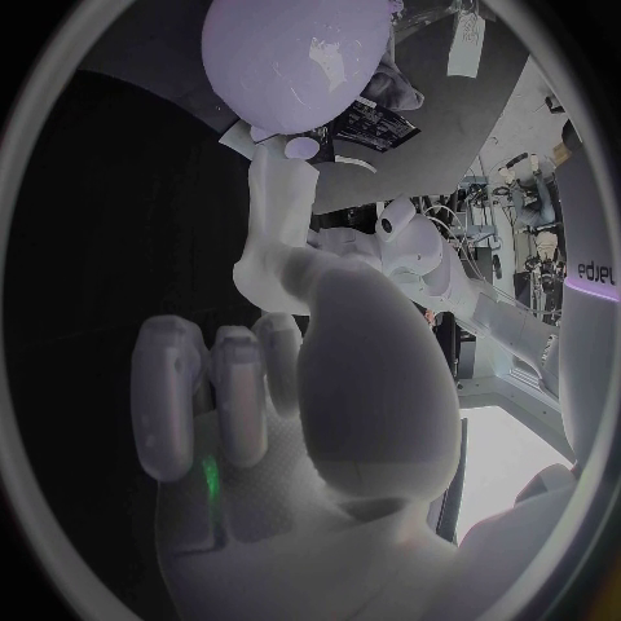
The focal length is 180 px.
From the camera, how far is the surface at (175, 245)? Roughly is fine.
The camera is 0.45 m from the surface at (175, 245).
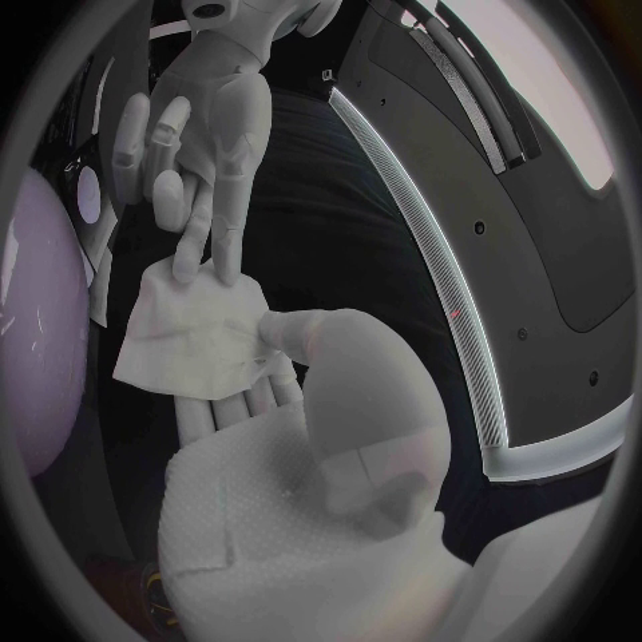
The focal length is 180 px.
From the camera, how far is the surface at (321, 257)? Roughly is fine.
The camera is 0.80 m from the surface at (321, 257).
